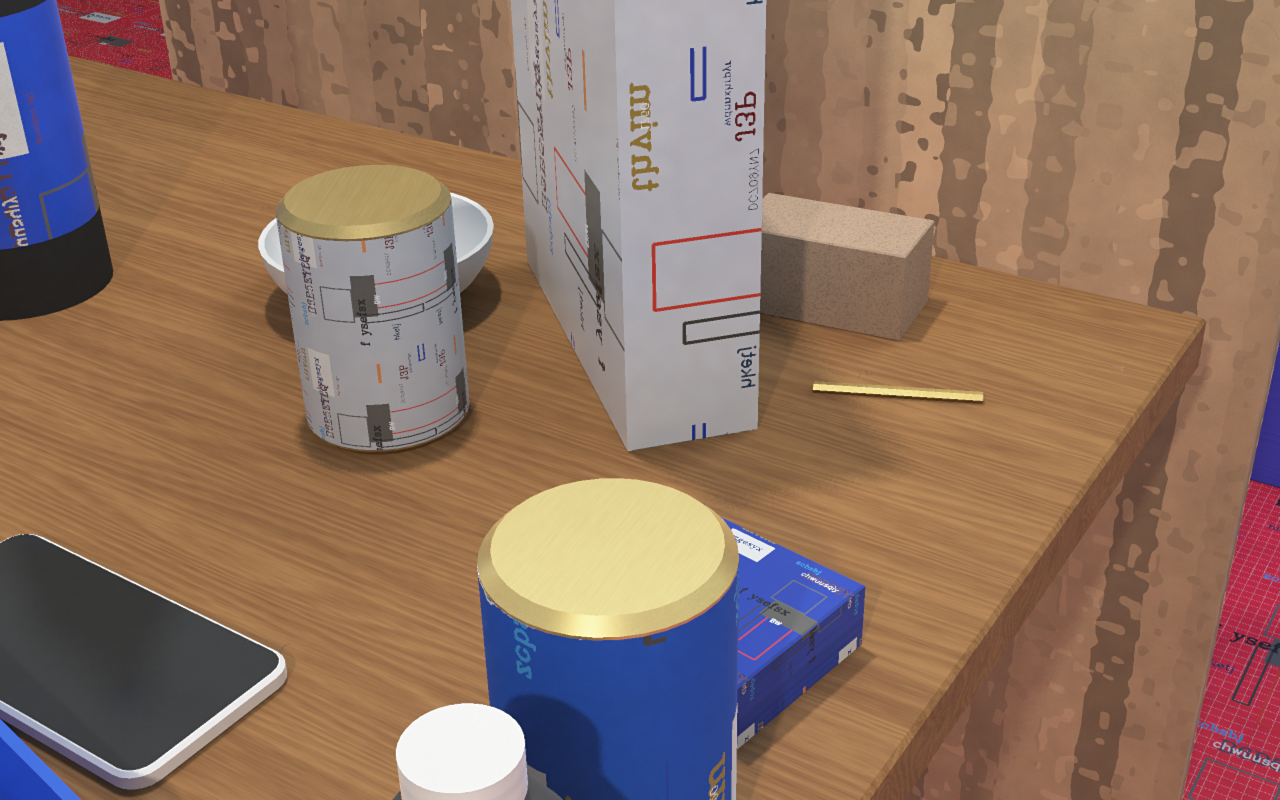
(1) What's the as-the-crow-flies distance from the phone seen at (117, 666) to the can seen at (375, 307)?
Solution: Somewhere around 7.1 inches.
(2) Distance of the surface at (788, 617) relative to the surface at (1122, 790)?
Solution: Roughly 27.9 inches in a straight line.
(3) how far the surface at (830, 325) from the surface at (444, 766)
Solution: About 18.2 inches, straight-line.
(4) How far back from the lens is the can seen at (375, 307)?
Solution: About 25.5 inches.
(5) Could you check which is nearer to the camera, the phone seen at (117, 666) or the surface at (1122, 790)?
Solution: It's the phone seen at (117, 666).
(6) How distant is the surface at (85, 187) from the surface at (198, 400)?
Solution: It's about 6.3 inches.
